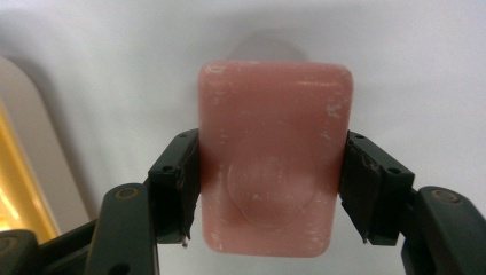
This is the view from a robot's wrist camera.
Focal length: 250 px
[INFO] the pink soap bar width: 4.5 cm
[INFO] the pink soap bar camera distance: 7.3 cm
